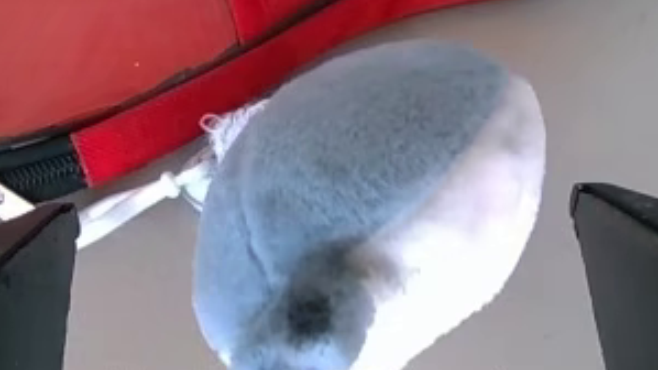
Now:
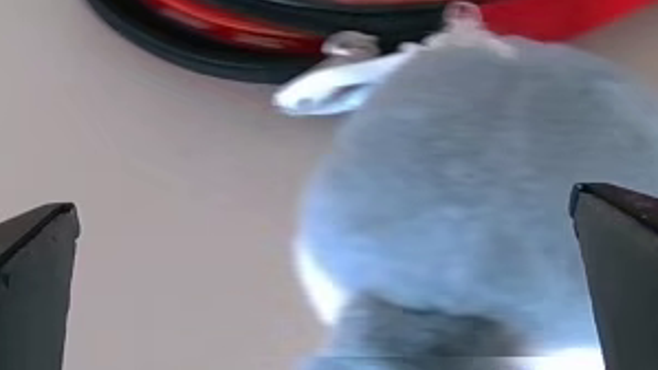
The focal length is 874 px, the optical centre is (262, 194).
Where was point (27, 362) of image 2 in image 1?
on the gripper
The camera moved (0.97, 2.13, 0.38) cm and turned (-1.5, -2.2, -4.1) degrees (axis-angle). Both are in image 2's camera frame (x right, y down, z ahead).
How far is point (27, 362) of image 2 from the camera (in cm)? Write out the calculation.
Same point in image 1: it moves with the camera, so can't triangulate
Estimated depth ~ 10.3 cm
